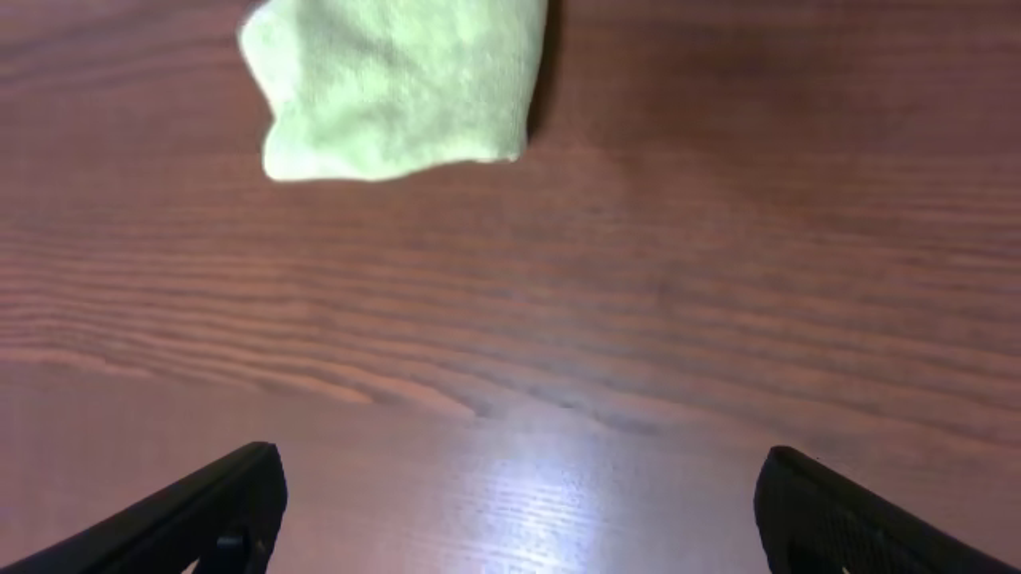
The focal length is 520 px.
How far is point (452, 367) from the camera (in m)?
0.278
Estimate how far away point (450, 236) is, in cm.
27.7
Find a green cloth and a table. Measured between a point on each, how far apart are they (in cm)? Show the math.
Green cloth: at (401, 86), depth ≈ 25.9 cm
Table: at (670, 287), depth ≈ 24.9 cm
Difference in the image plane ≈ 16.6 cm
Depth difference = 25.9 − 24.9 = 1.0 cm
Straight-line distance = √(difference in the image plane² + depth difference²) = √(16.6² + 1.0²) = 16.6 cm
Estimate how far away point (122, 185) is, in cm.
33.6
